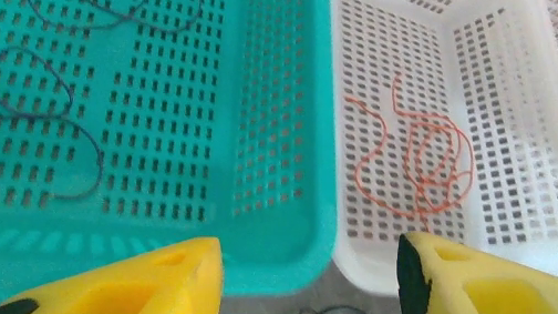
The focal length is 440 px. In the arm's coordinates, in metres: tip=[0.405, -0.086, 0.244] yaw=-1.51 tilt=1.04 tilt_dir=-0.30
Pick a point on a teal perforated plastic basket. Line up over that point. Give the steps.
Teal perforated plastic basket: pixel (287, 49)
Going straight down, the gripper lands at: (125, 300)
Offset right in the image ≈ 0.068 m
Offset up in the image ≈ 0.160 m
Image right, in the arm's axes = (cos(yaw), sin(yaw)) = (cos(-1.51), sin(-1.51)) = (0.061, -0.998)
Image up, in the arm's axes = (-sin(yaw), cos(yaw)) = (0.998, 0.061)
Move = offset right × image right + offset up × image up = 0.068 × (0.061, -0.998) + 0.160 × (0.998, 0.061) = (0.164, -0.058) m
Goal = tip + move = (0.405, -0.086) + (0.164, -0.058) = (0.569, -0.144) m
Length of the move = √(0.164² + (-0.058)²) = 0.174 m
Already lined up (within 0.02 m)? 0.174 ≥ 0.02, so no
